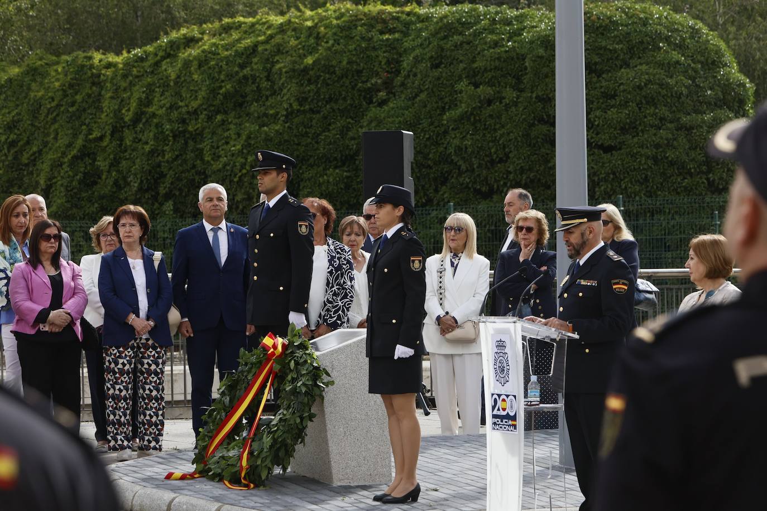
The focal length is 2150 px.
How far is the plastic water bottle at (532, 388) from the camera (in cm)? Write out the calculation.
Edge pixels: (535, 375), (532, 405)
True span ≈ 19.2 cm
Apparent span = sqrt((535 - 532)^2 + (405 - 375)^2) = 30 px
Depth = focal length * true span / apparent span = 2150 * 19.2 / 30 = 1376.0 cm
